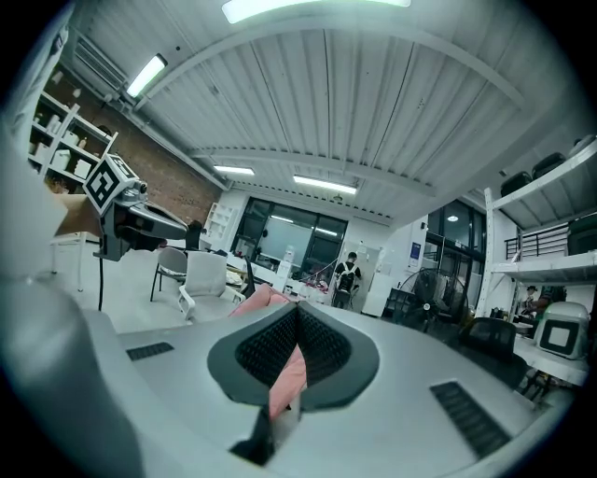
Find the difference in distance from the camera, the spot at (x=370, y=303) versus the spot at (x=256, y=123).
approximately 1.08 m
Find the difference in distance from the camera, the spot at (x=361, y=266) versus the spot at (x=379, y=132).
approximately 1.79 m
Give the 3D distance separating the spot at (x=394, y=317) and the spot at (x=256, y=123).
approximately 4.88 m
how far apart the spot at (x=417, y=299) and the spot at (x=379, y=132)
approximately 3.99 m
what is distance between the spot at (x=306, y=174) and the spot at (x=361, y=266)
approximately 2.52 m
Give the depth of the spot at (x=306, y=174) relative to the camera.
approximately 3.02 m
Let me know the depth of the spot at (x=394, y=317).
approximately 2.72 m
